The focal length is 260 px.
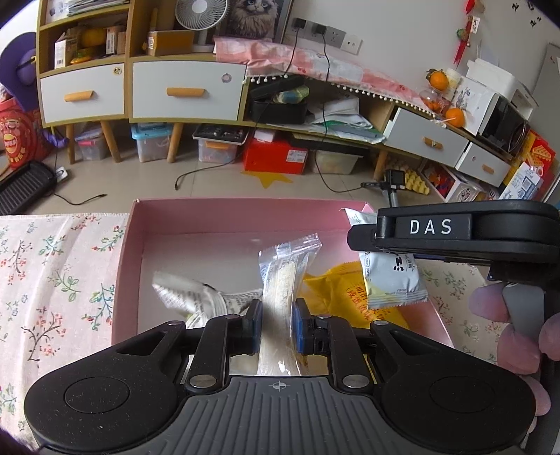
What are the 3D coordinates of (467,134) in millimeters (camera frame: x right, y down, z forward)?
(853, -490, 896)

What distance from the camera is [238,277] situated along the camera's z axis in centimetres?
22.6

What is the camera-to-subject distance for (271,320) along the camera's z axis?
0.413 feet

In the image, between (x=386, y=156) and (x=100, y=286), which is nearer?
(x=100, y=286)

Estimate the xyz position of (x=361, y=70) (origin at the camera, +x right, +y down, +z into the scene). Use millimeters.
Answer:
(287, -607, 751)

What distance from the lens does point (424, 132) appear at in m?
0.857

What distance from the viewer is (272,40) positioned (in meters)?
0.777

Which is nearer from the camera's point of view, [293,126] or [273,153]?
[293,126]

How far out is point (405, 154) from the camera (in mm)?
953

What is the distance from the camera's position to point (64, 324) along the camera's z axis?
15.3 cm

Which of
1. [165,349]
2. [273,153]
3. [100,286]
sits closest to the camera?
[165,349]

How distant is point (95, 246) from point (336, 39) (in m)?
1.101

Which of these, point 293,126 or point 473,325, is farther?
point 293,126

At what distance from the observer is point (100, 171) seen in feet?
2.492

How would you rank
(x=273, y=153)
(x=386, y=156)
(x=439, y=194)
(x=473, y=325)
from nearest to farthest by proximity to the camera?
(x=473, y=325) → (x=273, y=153) → (x=386, y=156) → (x=439, y=194)

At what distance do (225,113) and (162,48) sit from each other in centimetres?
30.7

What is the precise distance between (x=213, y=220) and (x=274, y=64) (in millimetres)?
656

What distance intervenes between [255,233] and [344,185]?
31.68 inches

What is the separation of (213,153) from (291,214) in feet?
2.362

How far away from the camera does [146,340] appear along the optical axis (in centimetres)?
7.7

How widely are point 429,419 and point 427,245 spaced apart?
0.214ft

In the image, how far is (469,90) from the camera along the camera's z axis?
84.2 centimetres

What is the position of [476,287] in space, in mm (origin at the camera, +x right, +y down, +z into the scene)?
(283, 65, 295)
